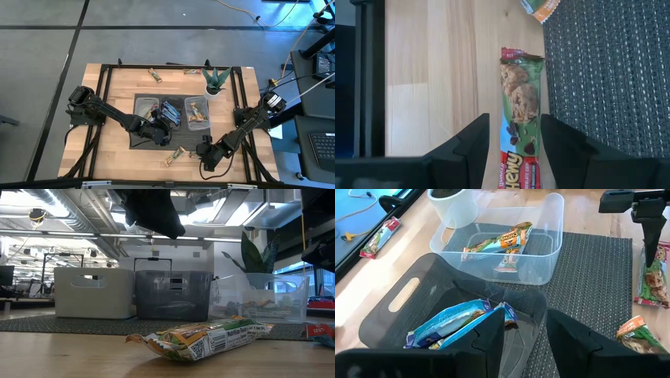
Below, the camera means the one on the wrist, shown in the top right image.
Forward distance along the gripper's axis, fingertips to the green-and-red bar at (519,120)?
approximately 0.009 metres
